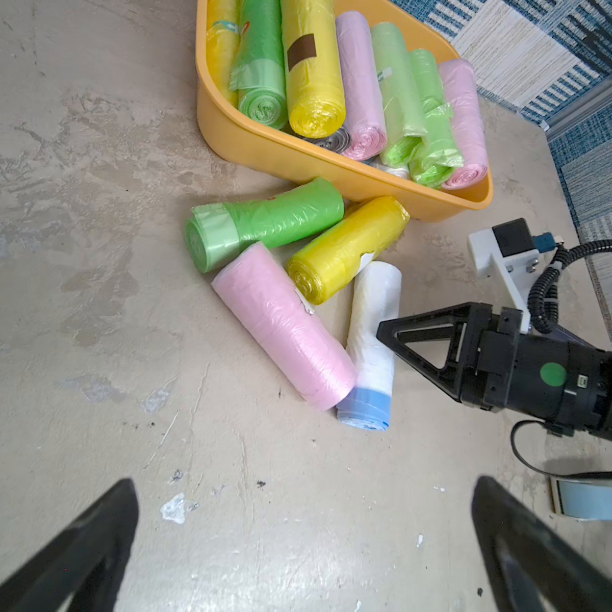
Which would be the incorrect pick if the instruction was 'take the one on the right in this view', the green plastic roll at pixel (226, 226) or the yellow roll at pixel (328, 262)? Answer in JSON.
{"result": "the green plastic roll"}
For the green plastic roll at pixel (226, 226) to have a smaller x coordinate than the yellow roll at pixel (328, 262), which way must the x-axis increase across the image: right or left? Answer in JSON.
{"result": "right"}
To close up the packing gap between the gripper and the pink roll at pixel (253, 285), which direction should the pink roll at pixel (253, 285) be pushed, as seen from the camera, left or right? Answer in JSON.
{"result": "right"}
